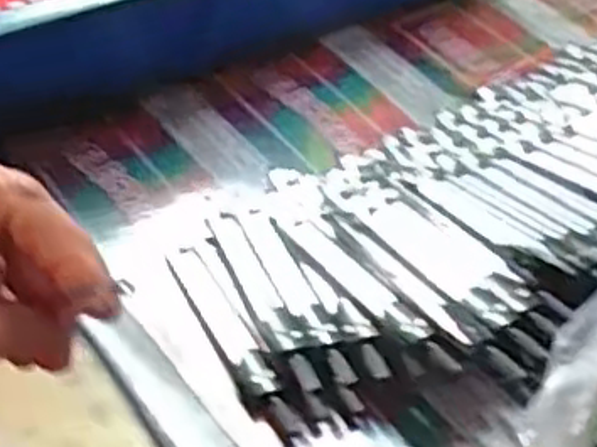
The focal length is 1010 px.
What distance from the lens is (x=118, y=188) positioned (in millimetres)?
461

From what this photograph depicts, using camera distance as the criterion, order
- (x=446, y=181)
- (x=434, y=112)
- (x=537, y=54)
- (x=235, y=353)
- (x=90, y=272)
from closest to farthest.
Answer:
1. (x=90, y=272)
2. (x=235, y=353)
3. (x=446, y=181)
4. (x=434, y=112)
5. (x=537, y=54)

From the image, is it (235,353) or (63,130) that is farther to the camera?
(63,130)

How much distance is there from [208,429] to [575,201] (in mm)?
183

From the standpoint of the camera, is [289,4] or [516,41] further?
[516,41]

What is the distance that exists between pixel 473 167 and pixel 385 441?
0.454ft

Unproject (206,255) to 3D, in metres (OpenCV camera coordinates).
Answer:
(-0.039, 0.014, 0.428)

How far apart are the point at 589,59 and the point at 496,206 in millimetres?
155

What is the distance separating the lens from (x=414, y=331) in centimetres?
38.2

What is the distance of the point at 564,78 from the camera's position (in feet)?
1.749

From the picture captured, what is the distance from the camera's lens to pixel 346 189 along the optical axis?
1.478 feet

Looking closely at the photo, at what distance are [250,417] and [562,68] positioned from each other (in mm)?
272

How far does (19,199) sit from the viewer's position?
0.880 ft

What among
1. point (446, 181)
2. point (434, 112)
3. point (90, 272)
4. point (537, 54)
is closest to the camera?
point (90, 272)

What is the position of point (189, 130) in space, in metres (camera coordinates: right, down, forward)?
(-0.054, -0.046, 0.496)

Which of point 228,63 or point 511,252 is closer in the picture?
point 511,252

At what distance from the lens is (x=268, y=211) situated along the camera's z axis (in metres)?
0.445

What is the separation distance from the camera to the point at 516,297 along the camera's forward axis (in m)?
0.390

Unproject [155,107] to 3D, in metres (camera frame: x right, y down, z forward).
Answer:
(-0.071, -0.058, 0.501)

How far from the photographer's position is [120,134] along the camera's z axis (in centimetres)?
47.9

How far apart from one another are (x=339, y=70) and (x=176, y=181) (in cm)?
11.7

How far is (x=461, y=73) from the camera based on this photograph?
553 millimetres

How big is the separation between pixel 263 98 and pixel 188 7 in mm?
66
